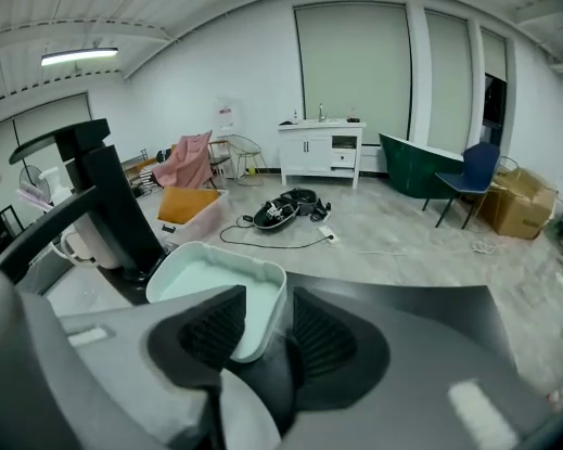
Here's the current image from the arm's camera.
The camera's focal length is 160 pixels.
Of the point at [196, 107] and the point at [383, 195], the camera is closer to the point at [383, 195].
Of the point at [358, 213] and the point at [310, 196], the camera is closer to the point at [358, 213].
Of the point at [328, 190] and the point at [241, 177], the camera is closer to the point at [328, 190].
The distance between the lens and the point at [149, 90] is 2.2 m.
